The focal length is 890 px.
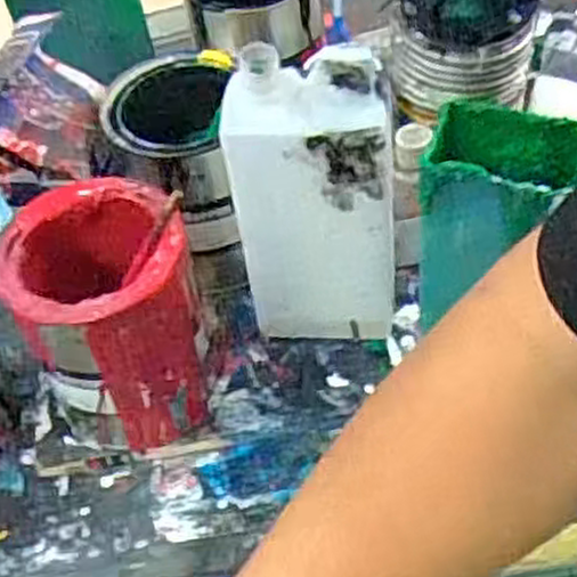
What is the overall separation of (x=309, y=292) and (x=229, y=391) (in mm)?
89

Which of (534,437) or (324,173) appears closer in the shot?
(534,437)

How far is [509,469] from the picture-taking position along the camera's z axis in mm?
325

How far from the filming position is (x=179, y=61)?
2.031ft

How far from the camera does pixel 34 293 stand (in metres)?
0.500

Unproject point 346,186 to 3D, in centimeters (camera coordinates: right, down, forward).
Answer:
(3.4, -5.9, 51.0)

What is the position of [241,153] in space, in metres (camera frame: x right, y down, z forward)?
(-0.026, -0.077, 0.503)

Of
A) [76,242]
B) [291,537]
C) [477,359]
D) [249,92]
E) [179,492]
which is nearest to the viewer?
[477,359]

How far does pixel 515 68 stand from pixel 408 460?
396mm

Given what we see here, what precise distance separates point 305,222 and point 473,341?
0.764ft

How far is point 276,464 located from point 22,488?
16.9cm

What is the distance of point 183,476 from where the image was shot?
0.592 m

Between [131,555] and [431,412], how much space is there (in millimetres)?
305

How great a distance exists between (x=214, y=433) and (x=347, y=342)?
10.9 centimetres

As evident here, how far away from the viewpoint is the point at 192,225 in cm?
61.9

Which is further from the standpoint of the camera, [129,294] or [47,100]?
[47,100]

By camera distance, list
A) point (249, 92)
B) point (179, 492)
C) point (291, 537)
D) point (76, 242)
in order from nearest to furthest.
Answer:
point (291, 537), point (249, 92), point (76, 242), point (179, 492)

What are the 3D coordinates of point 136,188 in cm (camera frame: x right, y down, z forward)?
(-9.2, -6.1, 54.6)

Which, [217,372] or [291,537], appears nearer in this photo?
[291,537]

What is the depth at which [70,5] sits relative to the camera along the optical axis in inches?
25.08

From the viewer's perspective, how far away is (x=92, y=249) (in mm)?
533

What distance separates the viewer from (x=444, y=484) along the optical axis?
1.077ft

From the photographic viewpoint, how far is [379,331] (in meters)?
0.615
